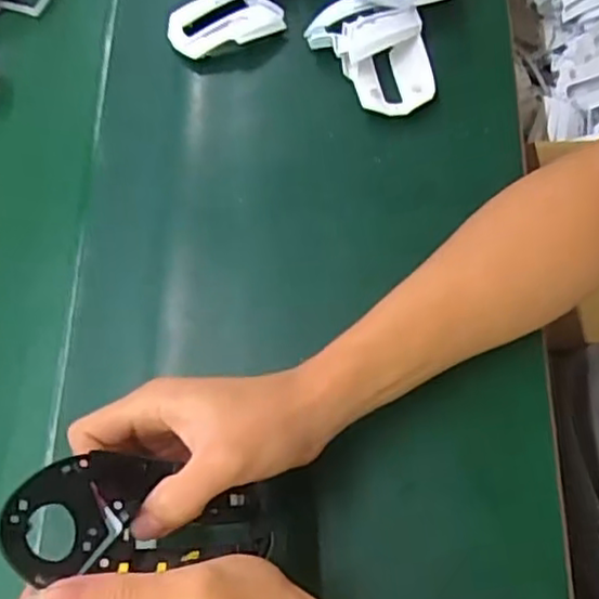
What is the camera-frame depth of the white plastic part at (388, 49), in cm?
52.0
